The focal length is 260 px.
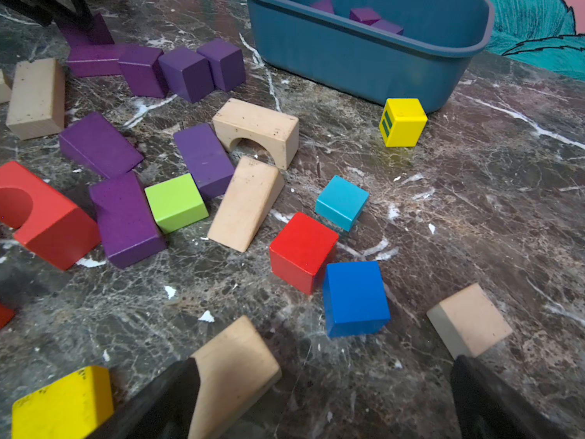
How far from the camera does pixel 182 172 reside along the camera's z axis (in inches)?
8.58

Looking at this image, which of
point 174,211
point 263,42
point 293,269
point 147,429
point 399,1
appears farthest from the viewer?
point 399,1

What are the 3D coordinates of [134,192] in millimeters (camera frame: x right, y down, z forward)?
(-103, -16, 187)

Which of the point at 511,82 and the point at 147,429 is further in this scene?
the point at 511,82

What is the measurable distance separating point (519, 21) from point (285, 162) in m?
0.409

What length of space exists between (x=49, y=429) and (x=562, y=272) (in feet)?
0.988

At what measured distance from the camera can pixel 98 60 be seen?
0.277 m

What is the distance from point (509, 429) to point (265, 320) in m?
0.118

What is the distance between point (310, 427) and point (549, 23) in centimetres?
52.2

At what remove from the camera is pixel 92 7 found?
371mm

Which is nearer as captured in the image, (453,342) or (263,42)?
(453,342)

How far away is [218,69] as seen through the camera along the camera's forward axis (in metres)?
0.260

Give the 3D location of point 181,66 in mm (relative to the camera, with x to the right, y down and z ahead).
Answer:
(-96, -125, 244)

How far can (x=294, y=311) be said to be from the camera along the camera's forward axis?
0.514 feet

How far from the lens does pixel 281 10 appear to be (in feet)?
0.798

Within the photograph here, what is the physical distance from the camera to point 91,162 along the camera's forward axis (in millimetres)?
205

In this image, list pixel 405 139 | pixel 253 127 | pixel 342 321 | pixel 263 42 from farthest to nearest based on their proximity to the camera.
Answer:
pixel 263 42 → pixel 405 139 → pixel 253 127 → pixel 342 321

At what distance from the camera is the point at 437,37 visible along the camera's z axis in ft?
1.022

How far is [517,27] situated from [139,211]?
51.2 centimetres

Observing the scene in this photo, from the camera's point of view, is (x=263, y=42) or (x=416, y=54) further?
(x=263, y=42)

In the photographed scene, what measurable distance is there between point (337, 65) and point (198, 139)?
14.9 centimetres

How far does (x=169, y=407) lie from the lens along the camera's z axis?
0.082m

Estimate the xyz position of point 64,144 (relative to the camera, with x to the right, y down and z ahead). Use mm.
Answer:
(-159, -49, 204)
